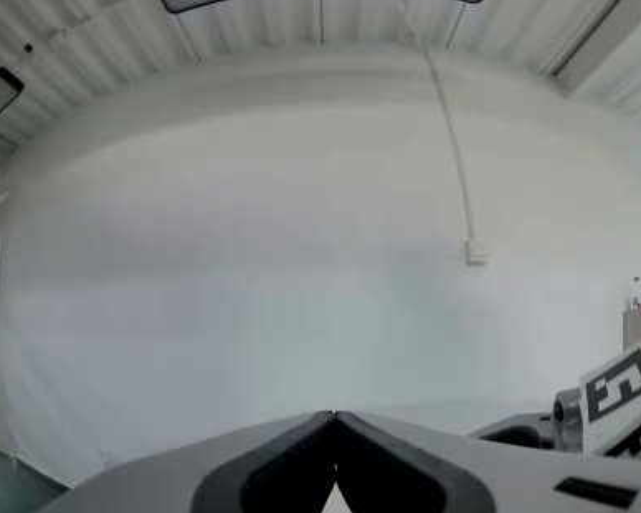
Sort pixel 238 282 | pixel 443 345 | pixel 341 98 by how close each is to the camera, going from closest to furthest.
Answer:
pixel 443 345, pixel 238 282, pixel 341 98

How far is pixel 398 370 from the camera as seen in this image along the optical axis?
699mm

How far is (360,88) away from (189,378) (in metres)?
1.26

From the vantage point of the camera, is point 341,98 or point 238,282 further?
point 341,98

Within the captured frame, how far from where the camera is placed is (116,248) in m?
0.88

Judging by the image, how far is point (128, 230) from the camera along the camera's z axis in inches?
34.81

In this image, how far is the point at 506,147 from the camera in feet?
2.65

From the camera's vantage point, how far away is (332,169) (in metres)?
0.84

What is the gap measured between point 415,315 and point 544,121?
3.527ft

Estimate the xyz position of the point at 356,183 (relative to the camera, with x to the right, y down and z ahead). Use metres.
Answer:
(0.117, -0.246, 0.825)

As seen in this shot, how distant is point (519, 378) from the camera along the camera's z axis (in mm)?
644

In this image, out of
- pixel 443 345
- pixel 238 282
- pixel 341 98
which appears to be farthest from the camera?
pixel 341 98

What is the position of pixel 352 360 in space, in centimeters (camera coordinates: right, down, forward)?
(9.8, 32.1, 72.0)

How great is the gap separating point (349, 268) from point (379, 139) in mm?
480

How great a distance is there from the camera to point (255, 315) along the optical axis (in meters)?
0.77

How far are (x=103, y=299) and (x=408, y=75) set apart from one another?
1552 millimetres

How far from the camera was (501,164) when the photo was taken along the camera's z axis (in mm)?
797

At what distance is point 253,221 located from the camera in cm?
83.3

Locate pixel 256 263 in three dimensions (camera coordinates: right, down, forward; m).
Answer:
(-0.208, 0.019, 0.805)

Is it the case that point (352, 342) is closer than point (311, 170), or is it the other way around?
point (352, 342)

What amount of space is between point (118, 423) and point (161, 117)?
1336mm

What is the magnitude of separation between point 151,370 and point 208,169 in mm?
781
